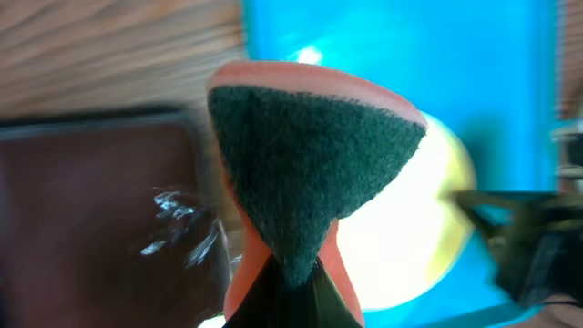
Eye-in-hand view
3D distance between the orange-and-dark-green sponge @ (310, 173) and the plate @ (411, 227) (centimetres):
26
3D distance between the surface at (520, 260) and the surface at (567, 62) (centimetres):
24
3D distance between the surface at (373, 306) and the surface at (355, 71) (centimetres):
23
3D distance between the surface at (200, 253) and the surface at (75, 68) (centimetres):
18
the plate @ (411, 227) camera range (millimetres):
297
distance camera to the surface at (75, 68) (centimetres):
23
